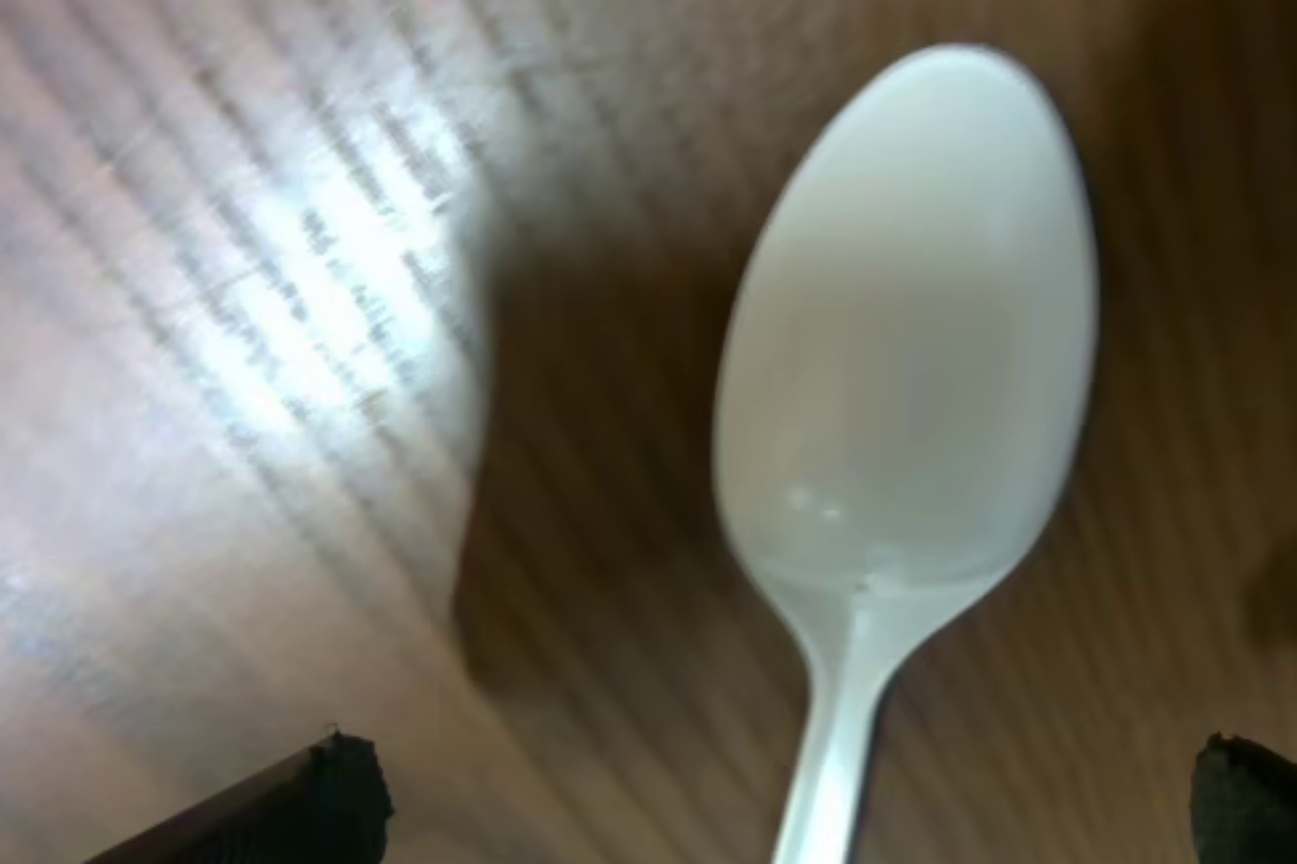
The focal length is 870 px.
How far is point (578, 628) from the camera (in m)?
0.108
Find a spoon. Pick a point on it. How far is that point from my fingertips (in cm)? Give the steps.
Where the fingertips would meet: at (767, 786), depth ≈ 9.5 cm
Spoon: at (910, 349), depth ≈ 8.7 cm
Ahead = object depth - fingertip depth = 8.7 - 9.5 = -0.8 cm
Right of the fingertips ≈ 1.4 cm
Down from the fingertips ≈ -4.7 cm
Total distance = √(ahead² + right² + down²) = √((-0.8)² + 1.4² + (-4.7)²) = 5.0 cm
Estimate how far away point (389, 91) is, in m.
0.077
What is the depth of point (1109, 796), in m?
0.124
